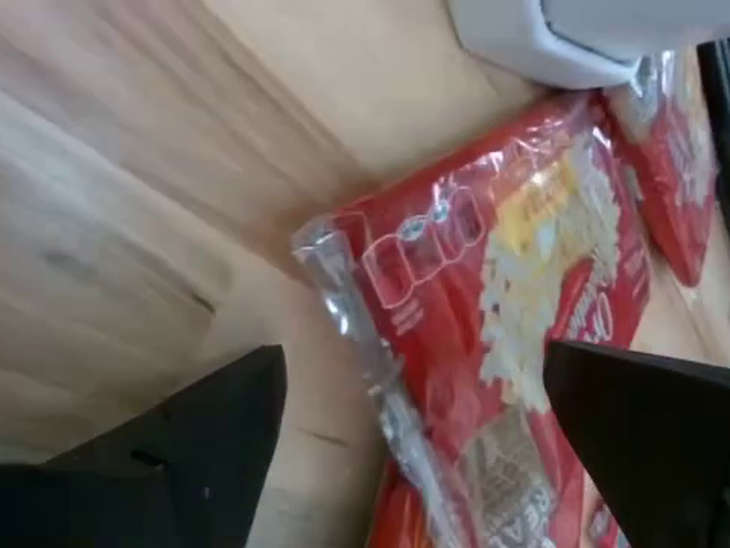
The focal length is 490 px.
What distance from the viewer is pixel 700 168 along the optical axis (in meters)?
0.28

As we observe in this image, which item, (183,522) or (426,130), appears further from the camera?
(426,130)

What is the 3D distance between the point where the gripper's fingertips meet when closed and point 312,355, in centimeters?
2.5

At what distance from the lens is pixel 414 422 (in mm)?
114

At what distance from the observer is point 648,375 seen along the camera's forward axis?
7.7 centimetres

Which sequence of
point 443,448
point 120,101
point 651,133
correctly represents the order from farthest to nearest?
1. point 651,133
2. point 443,448
3. point 120,101

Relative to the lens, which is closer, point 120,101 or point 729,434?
point 729,434

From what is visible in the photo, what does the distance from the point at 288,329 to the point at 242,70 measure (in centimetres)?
5.5

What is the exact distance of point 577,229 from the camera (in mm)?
176

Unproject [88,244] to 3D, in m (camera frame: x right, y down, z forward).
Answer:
(-0.045, -0.005, 0.081)

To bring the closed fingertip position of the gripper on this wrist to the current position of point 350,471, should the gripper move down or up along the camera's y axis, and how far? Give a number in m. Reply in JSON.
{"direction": "down", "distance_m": 0.033}

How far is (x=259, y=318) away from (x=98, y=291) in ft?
0.11

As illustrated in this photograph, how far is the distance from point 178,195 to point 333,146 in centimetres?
4.1

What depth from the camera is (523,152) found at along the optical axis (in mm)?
152

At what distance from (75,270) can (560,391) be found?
9.2 cm

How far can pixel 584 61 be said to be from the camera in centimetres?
16.0

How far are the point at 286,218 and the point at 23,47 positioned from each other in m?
0.05

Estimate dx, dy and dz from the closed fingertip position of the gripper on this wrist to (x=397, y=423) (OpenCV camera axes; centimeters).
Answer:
(-0.3, 1.4, 0.3)

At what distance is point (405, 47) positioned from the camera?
0.13 metres

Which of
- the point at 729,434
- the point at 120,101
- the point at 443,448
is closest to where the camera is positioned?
the point at 729,434

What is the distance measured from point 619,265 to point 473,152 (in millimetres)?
108

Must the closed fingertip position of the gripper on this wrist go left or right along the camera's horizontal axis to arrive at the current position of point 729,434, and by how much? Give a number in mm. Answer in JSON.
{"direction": "right", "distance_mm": 35}

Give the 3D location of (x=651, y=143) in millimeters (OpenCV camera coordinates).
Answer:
(126, -57, 215)

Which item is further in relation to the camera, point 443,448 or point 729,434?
point 443,448

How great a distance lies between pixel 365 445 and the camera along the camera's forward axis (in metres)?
0.14

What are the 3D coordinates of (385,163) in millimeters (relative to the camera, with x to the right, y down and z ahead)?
(5, -29, 131)

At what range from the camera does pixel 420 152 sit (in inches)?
5.56
